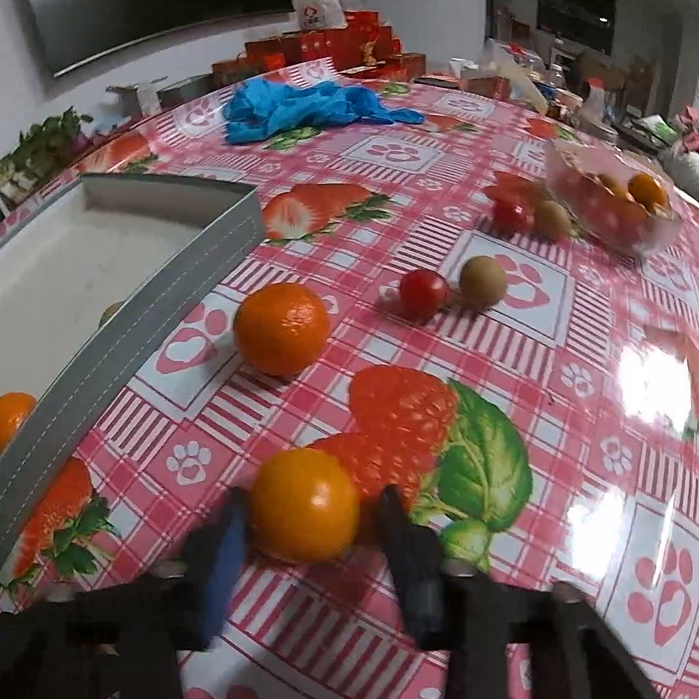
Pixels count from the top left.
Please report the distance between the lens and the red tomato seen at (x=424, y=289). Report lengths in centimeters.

15.3cm

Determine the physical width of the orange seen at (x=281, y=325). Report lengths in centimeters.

3.7cm

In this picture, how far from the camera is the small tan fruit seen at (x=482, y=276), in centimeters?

15.1cm

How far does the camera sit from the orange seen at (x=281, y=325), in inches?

5.3in

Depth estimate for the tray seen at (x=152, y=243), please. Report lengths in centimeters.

21.5cm

